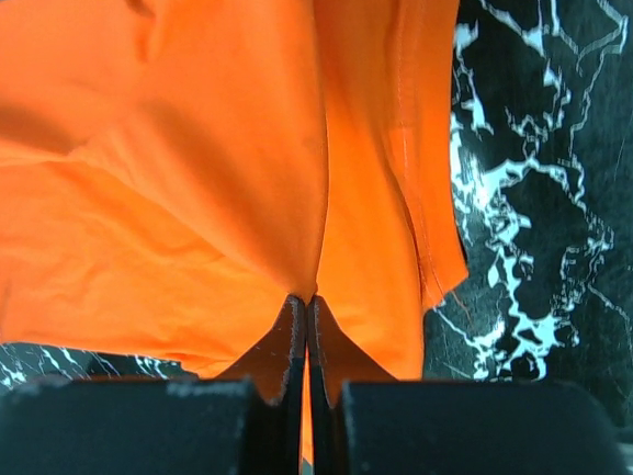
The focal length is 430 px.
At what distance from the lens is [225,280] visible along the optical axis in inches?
13.39

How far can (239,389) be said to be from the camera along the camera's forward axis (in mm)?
36

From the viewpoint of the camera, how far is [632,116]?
21.3 cm

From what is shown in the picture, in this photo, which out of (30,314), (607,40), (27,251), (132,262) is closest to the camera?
(607,40)

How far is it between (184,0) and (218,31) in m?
0.031

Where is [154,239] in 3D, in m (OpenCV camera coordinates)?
(-0.129, 0.002, 0.340)

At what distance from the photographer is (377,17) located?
0.218m

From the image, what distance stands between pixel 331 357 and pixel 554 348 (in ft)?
0.857

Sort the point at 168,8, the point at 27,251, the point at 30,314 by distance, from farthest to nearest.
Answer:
the point at 30,314 > the point at 27,251 > the point at 168,8

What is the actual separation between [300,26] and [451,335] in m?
0.228

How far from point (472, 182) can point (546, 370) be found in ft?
0.502

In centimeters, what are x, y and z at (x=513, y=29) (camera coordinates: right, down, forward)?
(9.6, -10.1, 21.0)

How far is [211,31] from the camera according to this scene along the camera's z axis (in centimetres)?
22.9

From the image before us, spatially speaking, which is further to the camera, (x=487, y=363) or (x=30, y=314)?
(x=30, y=314)

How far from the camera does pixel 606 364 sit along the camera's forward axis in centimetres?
28.5

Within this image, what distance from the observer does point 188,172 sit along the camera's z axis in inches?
9.39

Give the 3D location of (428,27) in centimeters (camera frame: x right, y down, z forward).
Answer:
(5.5, -10.4, 21.4)

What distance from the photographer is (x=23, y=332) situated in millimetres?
475

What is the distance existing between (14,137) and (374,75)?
0.252 m

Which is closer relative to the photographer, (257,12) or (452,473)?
(452,473)

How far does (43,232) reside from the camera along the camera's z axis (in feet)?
1.247

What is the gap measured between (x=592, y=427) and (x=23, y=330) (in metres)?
0.569

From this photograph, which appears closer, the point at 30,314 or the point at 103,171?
the point at 103,171
